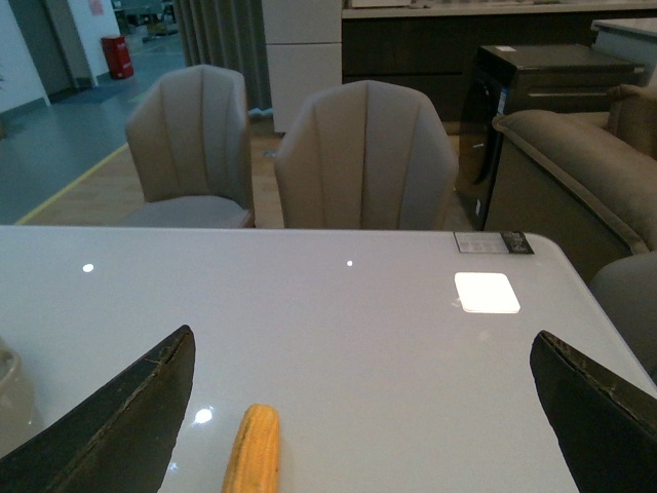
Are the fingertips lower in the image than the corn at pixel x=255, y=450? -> no
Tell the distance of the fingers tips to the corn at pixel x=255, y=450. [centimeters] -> ~31.7 centimeters
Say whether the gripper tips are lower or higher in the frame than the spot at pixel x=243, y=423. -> higher
